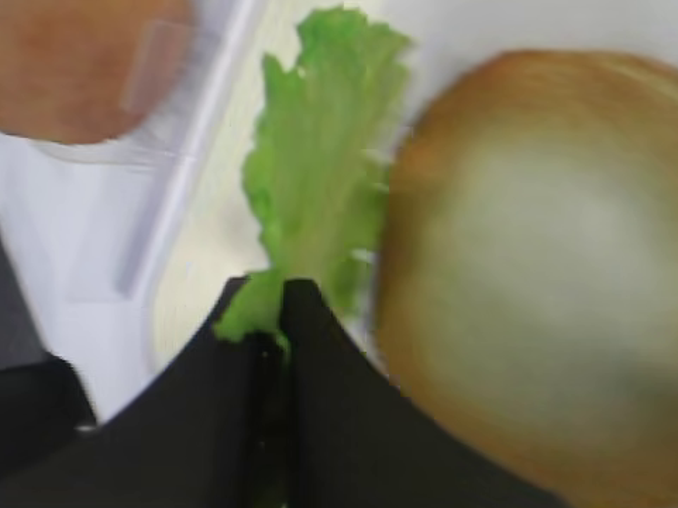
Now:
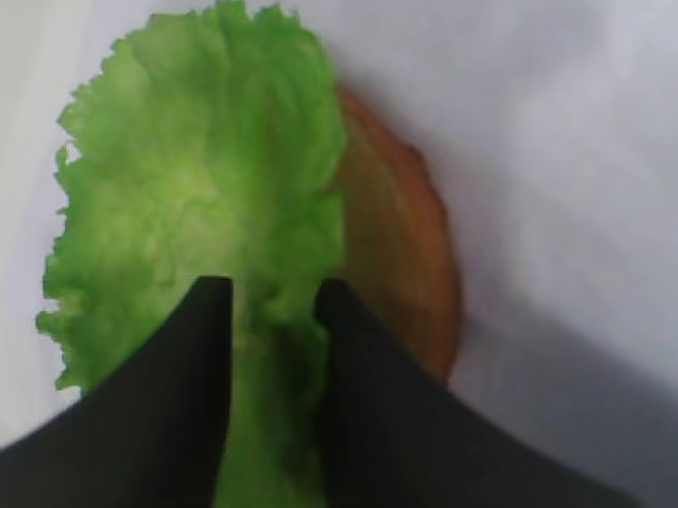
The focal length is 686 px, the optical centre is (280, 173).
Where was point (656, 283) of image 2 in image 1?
out of view
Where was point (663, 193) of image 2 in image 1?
out of view
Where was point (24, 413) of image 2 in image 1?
hidden
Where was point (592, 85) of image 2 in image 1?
out of view
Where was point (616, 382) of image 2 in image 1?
out of view
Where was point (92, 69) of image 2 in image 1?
hidden
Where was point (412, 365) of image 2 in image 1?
on the gripper
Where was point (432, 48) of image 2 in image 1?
out of view
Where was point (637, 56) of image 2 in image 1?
out of view
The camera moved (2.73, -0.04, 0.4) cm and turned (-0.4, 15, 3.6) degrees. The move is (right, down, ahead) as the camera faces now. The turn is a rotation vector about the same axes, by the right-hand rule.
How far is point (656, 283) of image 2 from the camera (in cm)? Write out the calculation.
Match in image 1: out of view, so can't triangulate
Depth by eye ~ 11.2 cm
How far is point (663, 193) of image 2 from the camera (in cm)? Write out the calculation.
Match in image 1: out of view, so can't triangulate
Depth by eye ~ 11.1 cm
